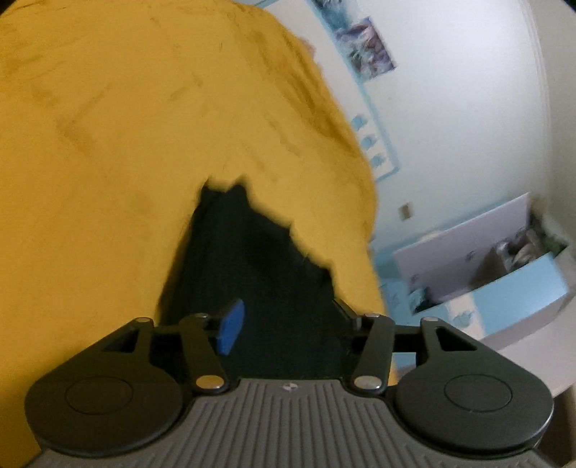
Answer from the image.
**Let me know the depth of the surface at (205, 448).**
Looks like 0.041 meters.

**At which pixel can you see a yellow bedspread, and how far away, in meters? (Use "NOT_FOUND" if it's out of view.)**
(126, 144), 0.208 meters

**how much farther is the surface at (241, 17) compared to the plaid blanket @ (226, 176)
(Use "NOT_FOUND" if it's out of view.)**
NOT_FOUND

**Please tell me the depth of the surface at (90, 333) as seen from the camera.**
That's 0.128 meters.

